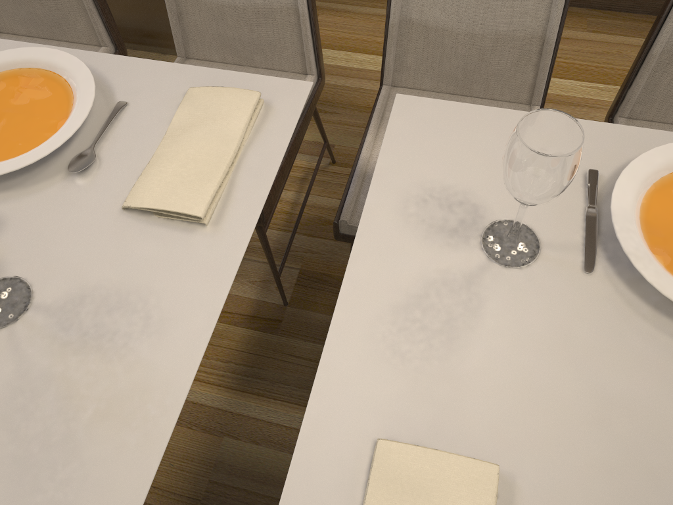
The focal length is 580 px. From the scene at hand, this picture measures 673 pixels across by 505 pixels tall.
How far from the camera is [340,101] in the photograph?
210cm

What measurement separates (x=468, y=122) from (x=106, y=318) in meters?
0.64

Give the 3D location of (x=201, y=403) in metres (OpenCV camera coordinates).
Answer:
(-0.35, 0.45, 1.50)

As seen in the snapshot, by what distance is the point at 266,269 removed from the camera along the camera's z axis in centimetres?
172

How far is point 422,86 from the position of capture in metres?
1.45

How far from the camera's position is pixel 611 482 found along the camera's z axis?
25.7 inches

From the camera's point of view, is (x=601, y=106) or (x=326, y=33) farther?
(x=326, y=33)

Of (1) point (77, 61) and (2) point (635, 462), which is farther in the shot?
(1) point (77, 61)

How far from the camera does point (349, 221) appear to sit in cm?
122

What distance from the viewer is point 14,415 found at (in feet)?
2.40

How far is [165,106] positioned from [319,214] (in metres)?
0.84

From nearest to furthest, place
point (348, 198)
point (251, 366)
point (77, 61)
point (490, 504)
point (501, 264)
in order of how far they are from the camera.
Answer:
point (490, 504) → point (501, 264) → point (77, 61) → point (348, 198) → point (251, 366)

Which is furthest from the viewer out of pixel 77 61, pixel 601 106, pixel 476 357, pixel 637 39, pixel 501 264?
pixel 637 39

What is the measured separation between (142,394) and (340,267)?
3.31 feet

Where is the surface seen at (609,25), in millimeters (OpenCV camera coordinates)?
(1059, -784, 2259)

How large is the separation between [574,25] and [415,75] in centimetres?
119

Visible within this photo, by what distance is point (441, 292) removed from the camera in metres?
0.80

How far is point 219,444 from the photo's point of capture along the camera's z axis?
1441 millimetres

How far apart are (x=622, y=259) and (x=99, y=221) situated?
77cm

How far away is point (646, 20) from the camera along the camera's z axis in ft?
7.43

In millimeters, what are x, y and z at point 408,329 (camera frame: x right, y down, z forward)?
(95, 134, 771)

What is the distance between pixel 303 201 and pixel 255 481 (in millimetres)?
747
